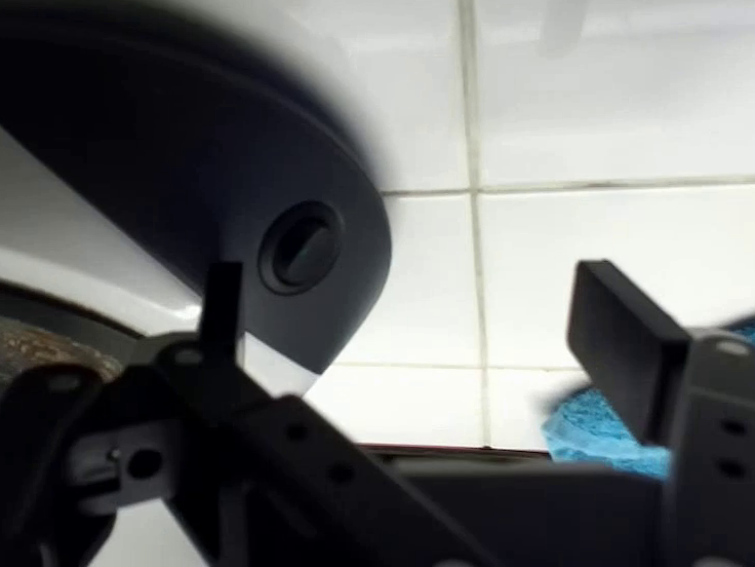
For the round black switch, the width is 1.0 inches.
